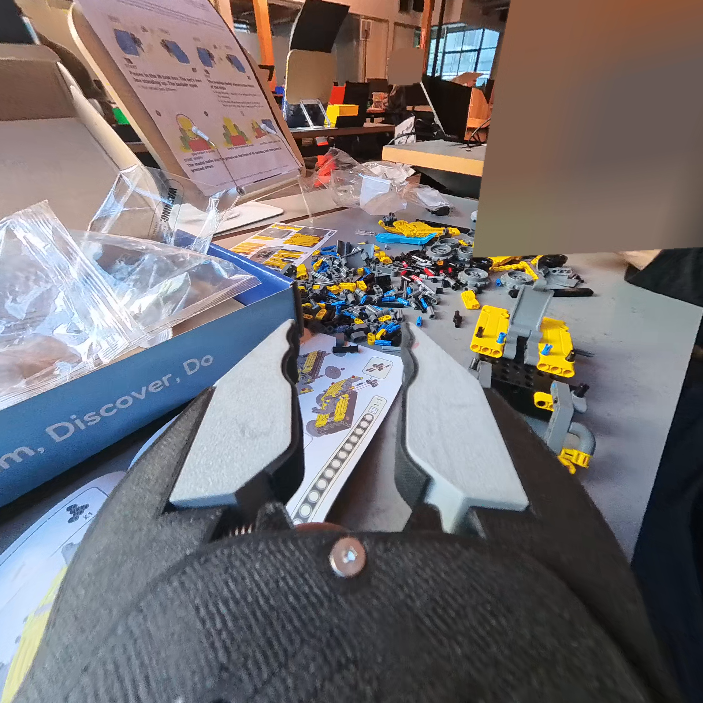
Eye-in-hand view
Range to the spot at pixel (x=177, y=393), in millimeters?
about 207 mm
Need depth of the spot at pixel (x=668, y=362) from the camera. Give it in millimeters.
about 272 mm
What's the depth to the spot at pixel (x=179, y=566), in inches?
about 1.9 in
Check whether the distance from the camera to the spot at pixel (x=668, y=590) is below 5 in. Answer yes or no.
no
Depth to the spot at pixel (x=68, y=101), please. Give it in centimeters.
about 37.9 cm
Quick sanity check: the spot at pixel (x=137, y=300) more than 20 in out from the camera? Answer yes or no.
no
